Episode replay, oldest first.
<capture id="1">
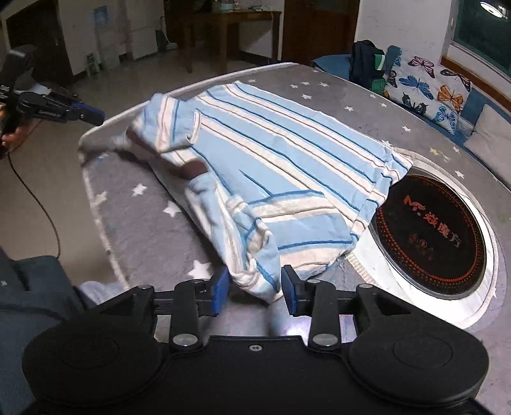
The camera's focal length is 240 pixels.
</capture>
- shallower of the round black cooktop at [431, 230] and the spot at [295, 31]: The round black cooktop at [431, 230]
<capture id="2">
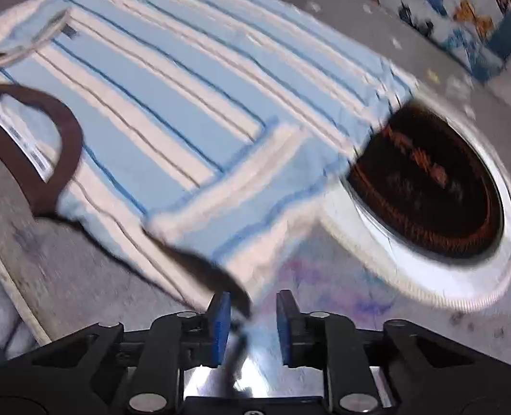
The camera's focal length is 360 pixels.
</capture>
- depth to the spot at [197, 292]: 20.8 centimetres
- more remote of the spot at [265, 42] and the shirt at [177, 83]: The spot at [265, 42]
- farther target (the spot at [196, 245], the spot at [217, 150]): The spot at [217, 150]
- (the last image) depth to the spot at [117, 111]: 26.8 centimetres
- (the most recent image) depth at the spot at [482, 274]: 28.3 centimetres
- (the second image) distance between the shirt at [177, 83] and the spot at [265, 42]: 13.3 centimetres
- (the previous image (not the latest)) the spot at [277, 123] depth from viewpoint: 39.3 centimetres
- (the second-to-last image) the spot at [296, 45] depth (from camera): 219.6 centimetres
